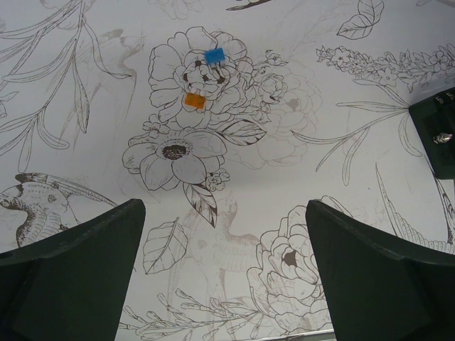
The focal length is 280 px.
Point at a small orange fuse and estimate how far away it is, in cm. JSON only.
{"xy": [193, 99], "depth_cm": 27.7}
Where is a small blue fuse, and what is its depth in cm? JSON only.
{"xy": [215, 56], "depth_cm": 28.0}
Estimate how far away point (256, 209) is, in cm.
27.3
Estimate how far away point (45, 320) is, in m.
0.072
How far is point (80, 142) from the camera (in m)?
0.268
